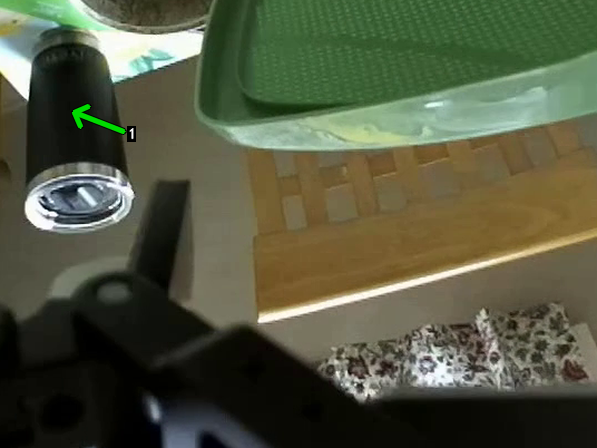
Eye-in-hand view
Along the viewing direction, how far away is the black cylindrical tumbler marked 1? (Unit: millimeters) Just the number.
722

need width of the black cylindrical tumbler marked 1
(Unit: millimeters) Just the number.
82

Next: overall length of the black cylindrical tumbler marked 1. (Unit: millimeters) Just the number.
186

